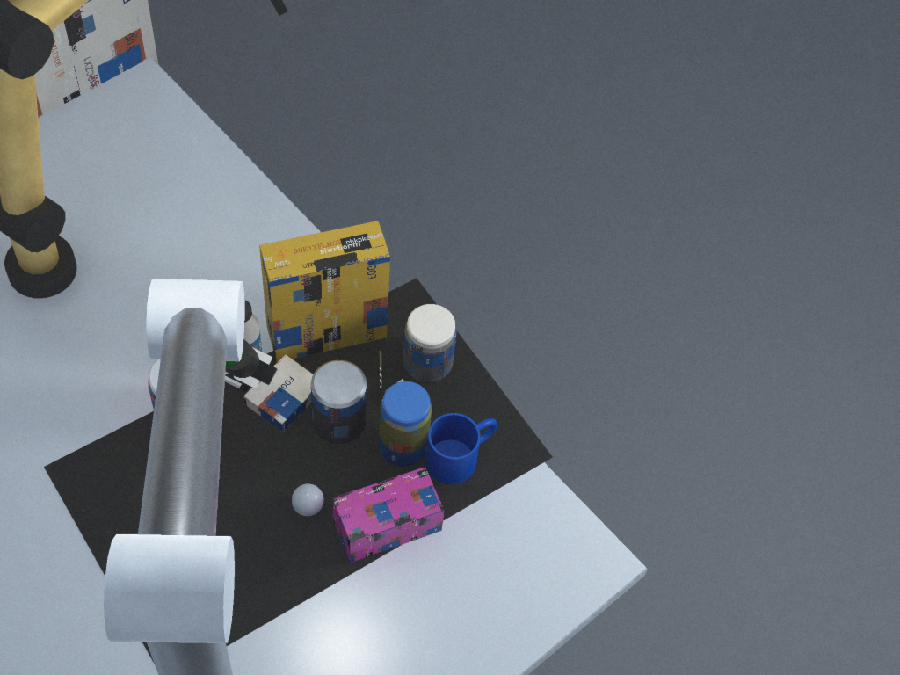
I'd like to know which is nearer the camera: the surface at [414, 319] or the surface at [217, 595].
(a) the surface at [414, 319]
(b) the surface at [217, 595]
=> (b) the surface at [217, 595]
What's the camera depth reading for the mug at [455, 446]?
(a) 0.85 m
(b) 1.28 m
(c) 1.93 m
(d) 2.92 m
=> (c) 1.93 m
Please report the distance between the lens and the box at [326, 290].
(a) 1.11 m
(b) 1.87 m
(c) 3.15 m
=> (b) 1.87 m
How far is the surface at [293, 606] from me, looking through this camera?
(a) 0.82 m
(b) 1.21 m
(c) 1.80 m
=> (c) 1.80 m
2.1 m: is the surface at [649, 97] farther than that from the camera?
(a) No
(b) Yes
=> (b) Yes
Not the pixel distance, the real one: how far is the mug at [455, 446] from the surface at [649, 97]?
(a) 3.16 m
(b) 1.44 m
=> (b) 1.44 m
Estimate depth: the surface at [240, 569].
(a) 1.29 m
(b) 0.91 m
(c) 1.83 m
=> (c) 1.83 m
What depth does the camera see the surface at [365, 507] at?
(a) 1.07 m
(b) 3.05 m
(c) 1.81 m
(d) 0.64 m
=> (c) 1.81 m
